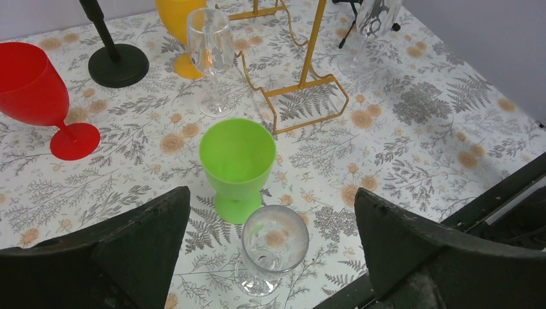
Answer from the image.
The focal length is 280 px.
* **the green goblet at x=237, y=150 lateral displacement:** left 1.8 in
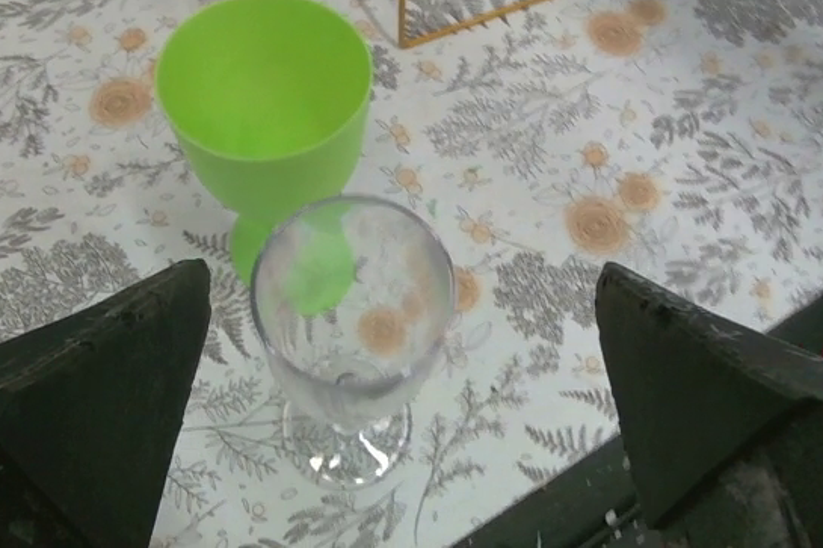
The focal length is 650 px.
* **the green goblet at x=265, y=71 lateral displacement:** left 2.5 in
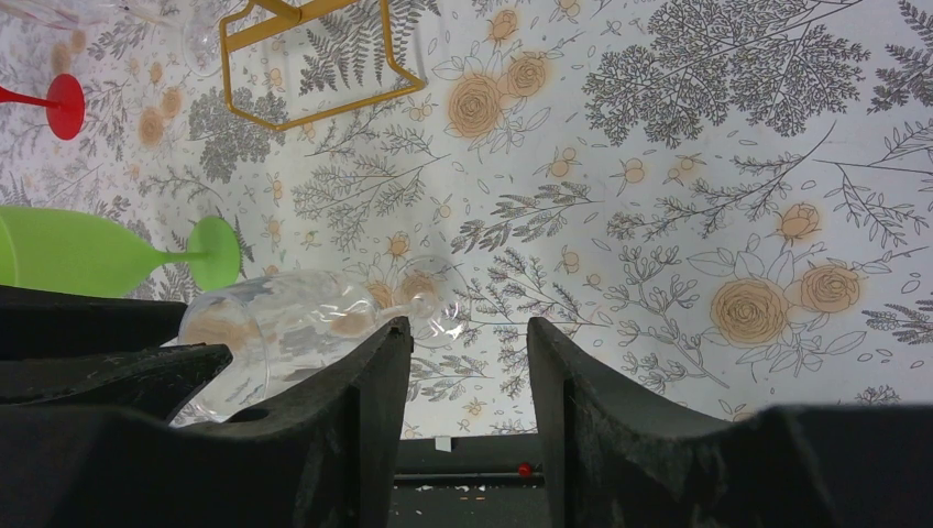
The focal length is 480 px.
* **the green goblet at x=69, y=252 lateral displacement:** left 10.7 in
